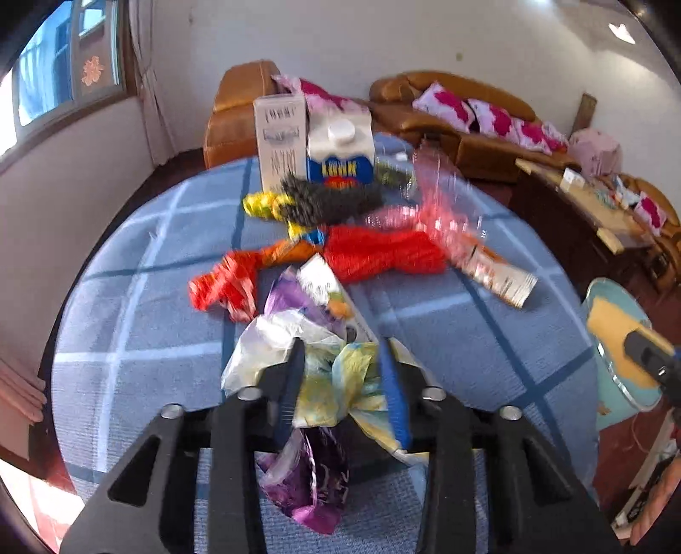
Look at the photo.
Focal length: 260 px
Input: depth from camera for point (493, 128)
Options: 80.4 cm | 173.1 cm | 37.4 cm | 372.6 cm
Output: 173.1 cm
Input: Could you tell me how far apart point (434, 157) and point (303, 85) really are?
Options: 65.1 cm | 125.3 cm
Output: 125.3 cm
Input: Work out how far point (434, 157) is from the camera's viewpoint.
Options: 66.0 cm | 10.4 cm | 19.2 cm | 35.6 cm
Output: 19.2 cm
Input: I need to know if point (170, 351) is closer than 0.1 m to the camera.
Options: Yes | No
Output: No
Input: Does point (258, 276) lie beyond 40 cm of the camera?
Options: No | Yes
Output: No
